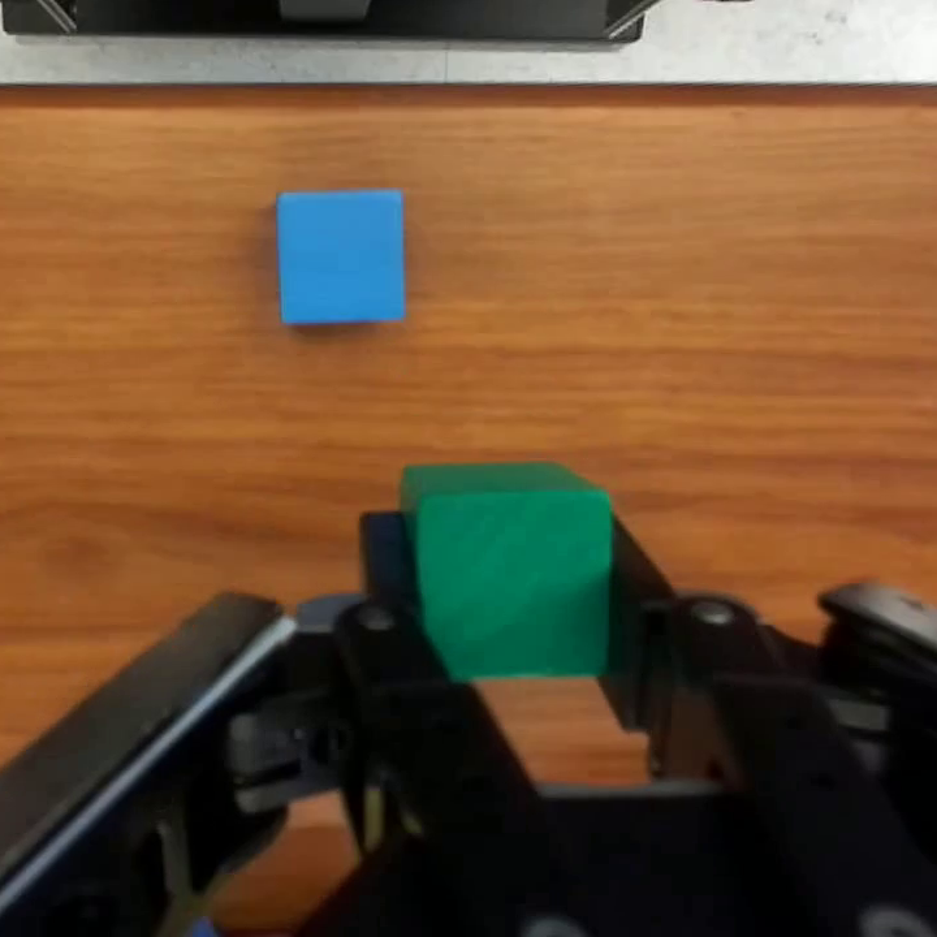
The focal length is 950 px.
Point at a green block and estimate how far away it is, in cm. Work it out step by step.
Position in the image: (509, 518)
Opposite edges: (418, 574), (610, 566)
Span in pixels = √((610 − 418)² + (574 − 566)²) = 192 px
Physical span ≈ 3.0 cm
Depth = focal length × physical span ÷ span in pixels = 950 × 3.0 ÷ 192 = 14.8 cm
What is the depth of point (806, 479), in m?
0.27
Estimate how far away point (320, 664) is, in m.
0.13
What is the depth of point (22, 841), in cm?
8.5
